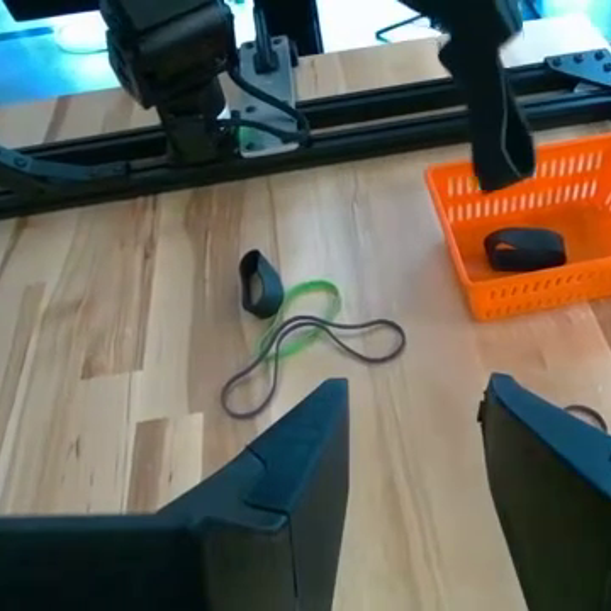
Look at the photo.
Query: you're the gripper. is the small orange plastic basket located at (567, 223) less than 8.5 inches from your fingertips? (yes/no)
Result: No
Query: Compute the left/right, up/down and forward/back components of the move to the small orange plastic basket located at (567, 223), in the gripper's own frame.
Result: Right: 5.4 inches / down: 1.3 inches / forward: 12.5 inches
